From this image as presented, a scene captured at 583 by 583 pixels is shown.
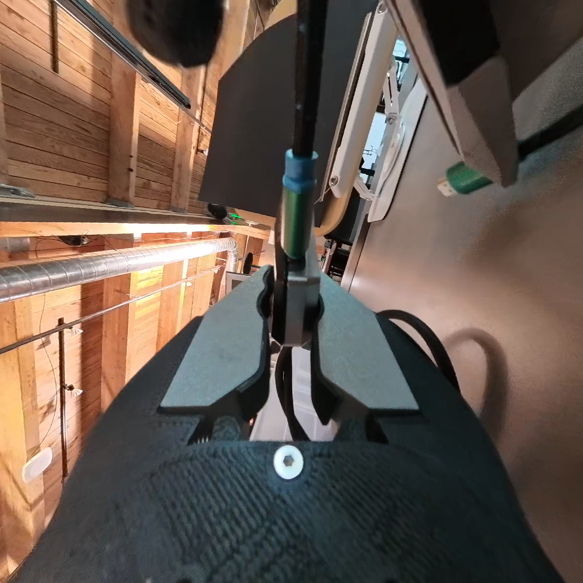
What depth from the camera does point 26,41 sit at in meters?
1.909

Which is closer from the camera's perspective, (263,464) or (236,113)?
(263,464)

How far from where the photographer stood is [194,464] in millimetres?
49

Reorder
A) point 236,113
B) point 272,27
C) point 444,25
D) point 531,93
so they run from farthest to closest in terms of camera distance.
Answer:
point 236,113, point 272,27, point 531,93, point 444,25

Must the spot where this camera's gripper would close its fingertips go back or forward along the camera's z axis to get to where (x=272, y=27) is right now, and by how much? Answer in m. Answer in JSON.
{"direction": "forward", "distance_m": 0.238}

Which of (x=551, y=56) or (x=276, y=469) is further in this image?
(x=551, y=56)

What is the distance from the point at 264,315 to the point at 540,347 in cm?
10.8

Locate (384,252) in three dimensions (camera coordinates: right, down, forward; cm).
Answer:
(12.9, -5.4, 33.9)

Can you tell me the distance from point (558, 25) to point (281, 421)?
276 mm

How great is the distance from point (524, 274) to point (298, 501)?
12.7 cm

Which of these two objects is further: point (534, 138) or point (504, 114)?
point (534, 138)

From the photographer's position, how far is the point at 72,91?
2302 mm

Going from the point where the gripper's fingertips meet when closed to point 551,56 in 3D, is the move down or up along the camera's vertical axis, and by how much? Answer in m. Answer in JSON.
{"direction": "up", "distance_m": 0.064}

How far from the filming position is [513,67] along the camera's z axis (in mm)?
84

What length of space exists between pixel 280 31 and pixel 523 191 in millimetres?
458

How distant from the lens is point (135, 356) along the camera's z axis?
14.079ft

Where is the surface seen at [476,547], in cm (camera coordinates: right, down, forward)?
(3.0, 4.1, 4.0)

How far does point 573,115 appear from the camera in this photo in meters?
0.103

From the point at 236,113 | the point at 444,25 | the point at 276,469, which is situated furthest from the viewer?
the point at 236,113

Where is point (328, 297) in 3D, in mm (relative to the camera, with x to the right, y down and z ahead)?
(16, 2, 105)

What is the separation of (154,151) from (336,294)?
441.2 centimetres

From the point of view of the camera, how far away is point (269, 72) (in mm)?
407

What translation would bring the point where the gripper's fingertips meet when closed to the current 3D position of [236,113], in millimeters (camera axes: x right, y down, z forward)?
(-111, -345, 342)

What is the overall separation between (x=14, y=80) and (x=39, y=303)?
1.895 meters

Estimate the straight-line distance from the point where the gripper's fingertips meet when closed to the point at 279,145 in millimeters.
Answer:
324

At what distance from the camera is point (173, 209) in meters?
4.162

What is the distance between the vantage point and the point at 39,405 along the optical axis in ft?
9.142
